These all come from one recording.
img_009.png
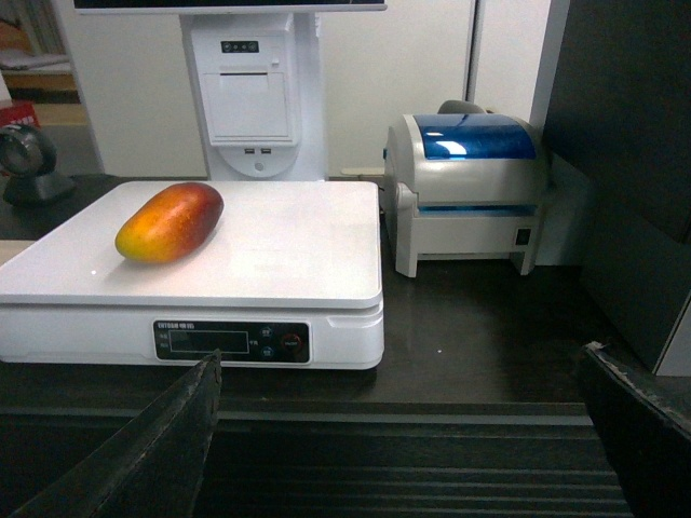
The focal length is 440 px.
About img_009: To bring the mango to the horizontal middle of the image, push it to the right.
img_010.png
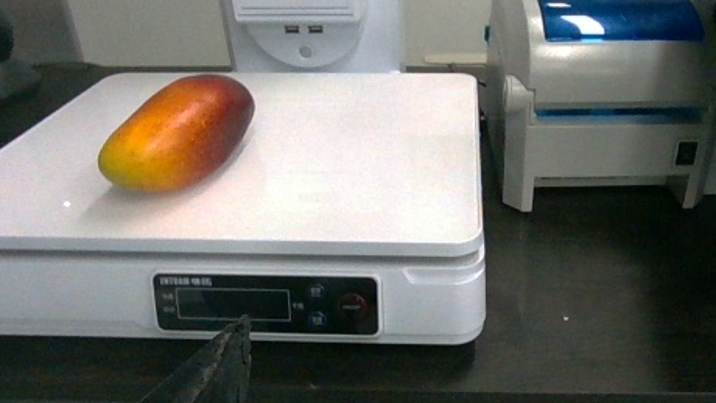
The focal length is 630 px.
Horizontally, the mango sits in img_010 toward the left.
